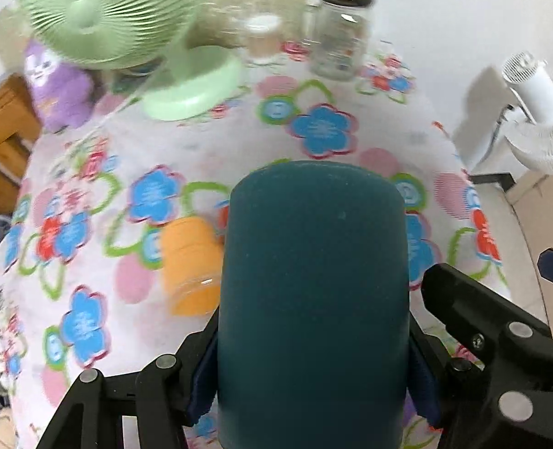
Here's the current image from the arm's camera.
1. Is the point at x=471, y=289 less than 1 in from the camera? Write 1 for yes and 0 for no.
0
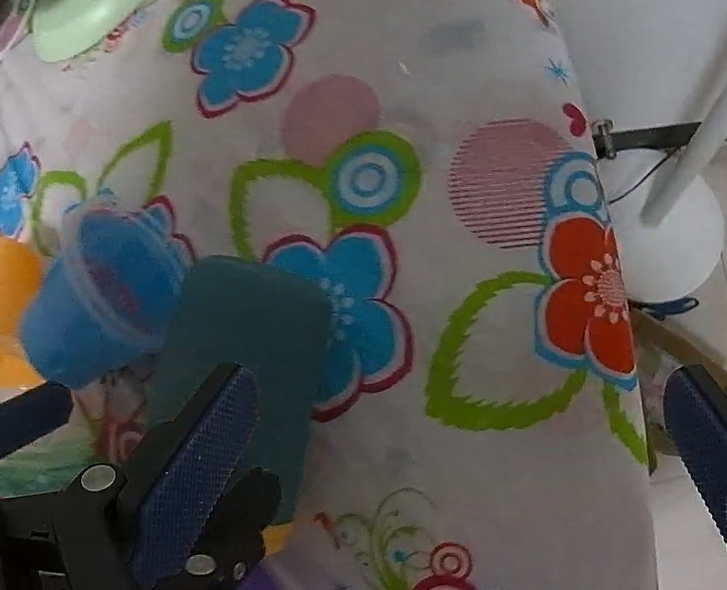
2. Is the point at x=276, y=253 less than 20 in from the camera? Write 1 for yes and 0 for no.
1
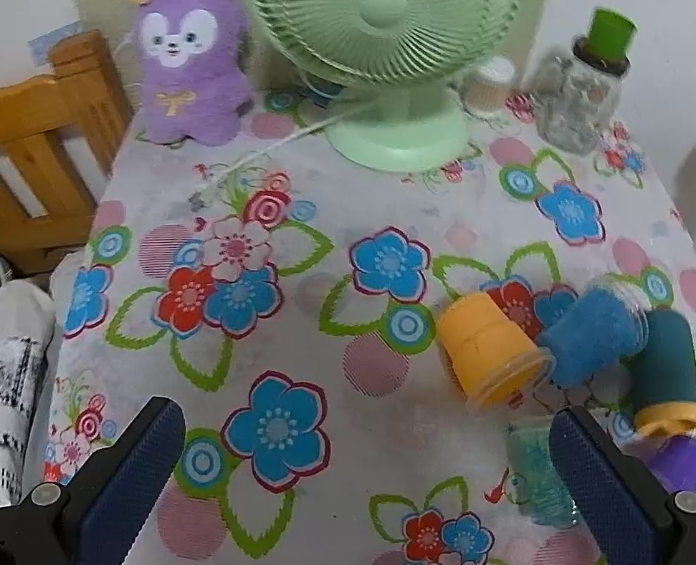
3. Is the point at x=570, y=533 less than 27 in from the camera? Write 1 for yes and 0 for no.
1
